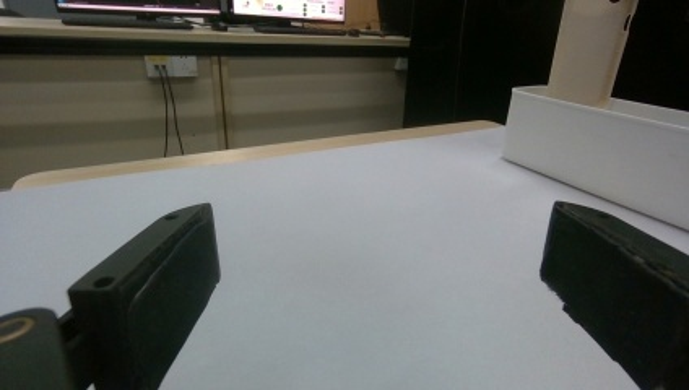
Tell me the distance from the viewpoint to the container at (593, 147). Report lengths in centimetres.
38.4 cm.
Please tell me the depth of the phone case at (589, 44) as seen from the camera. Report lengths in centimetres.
41.5 cm.
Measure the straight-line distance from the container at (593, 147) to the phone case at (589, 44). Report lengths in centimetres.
13.1 cm.
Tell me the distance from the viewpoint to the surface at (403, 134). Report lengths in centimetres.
61.4 cm.
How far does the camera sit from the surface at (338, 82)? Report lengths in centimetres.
168.7 cm.
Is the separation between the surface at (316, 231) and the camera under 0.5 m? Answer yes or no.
Yes.
